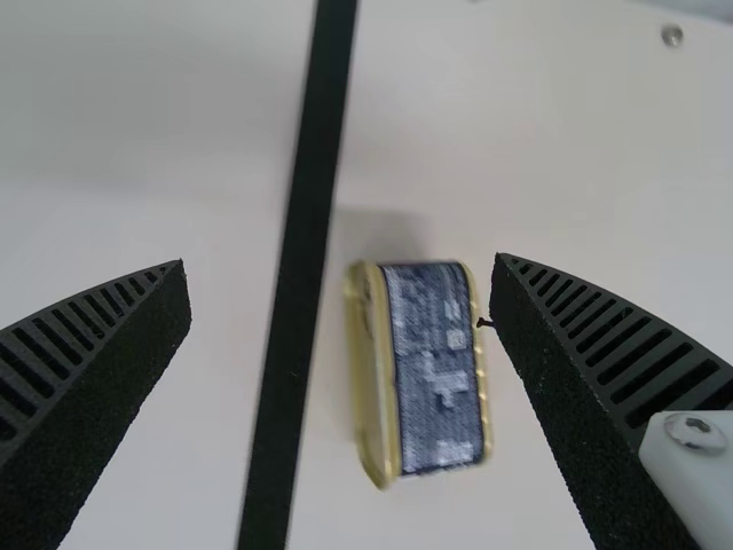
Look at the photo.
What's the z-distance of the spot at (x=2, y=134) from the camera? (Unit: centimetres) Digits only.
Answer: 22.6
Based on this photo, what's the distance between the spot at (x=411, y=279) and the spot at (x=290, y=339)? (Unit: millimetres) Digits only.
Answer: 76
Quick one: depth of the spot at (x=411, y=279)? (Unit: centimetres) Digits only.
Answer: 20.4
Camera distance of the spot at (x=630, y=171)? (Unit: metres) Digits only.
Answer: 0.285
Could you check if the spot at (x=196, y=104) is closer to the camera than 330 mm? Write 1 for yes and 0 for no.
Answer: 1
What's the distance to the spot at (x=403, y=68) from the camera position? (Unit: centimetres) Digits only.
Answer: 26.6
